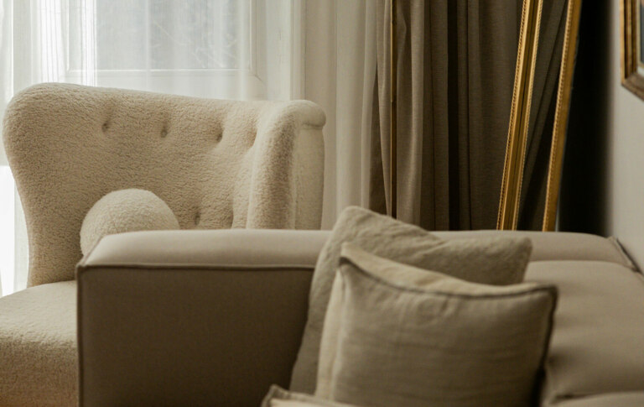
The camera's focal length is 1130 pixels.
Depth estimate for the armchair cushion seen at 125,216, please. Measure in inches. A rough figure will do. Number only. 112
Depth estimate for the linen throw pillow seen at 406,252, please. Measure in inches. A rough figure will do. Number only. 82
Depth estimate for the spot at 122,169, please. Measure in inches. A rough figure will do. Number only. 123
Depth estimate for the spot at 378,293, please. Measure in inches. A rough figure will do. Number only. 76
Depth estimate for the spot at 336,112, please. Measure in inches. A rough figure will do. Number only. 157
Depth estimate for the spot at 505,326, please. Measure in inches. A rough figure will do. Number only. 73
